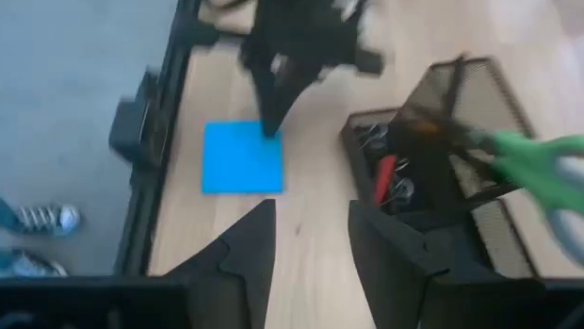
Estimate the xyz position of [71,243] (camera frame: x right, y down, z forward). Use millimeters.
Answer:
(-771, 276, 1041)

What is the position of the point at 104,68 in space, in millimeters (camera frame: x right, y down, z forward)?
(-827, -423, 1317)

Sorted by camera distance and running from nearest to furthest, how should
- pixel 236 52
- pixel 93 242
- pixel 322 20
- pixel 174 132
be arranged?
pixel 322 20 → pixel 174 132 → pixel 236 52 → pixel 93 242

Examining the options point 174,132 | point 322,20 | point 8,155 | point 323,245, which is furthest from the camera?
point 8,155

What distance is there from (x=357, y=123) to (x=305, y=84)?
6.2 cm

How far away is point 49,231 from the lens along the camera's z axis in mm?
1026

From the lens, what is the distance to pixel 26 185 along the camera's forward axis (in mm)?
1103

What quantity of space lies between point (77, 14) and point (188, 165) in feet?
5.308

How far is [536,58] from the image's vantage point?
38.2 centimetres

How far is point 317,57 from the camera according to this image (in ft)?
0.756

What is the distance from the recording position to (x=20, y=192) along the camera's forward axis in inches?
42.97

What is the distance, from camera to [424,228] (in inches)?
11.28

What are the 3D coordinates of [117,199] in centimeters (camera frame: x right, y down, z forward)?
(-64.7, 12.9, 111.1)

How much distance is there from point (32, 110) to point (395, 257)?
5.227 feet

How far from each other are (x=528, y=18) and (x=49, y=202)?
4.664 ft

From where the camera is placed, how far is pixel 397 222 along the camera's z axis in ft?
0.278

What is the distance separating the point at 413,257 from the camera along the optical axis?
0.066m

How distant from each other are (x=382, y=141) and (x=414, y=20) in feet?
0.689

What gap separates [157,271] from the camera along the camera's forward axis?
0.850 feet

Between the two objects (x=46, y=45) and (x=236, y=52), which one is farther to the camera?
(x=46, y=45)

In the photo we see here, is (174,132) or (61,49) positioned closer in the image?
(174,132)

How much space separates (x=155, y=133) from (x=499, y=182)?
0.276 meters

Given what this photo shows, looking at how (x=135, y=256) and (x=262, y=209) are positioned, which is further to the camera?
(x=135, y=256)
